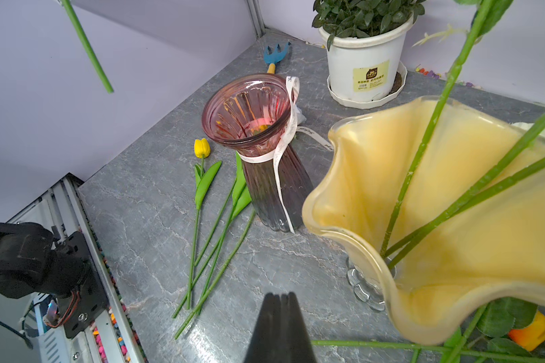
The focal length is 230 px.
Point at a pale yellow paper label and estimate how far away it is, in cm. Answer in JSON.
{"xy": [370, 77], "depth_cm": 42.6}
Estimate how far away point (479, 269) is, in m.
0.15
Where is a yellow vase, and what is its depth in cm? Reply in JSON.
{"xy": [513, 248], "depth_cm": 13.0}
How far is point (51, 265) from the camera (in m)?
0.37
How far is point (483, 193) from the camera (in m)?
0.16
